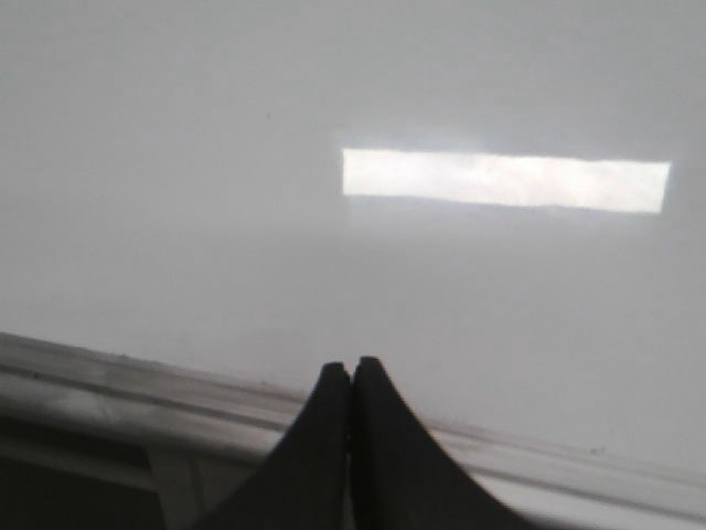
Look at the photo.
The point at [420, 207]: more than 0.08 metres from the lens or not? yes
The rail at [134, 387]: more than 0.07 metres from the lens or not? yes
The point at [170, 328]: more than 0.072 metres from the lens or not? yes
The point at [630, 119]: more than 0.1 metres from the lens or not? yes
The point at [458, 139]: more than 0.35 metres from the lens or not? no
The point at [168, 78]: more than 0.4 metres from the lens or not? no
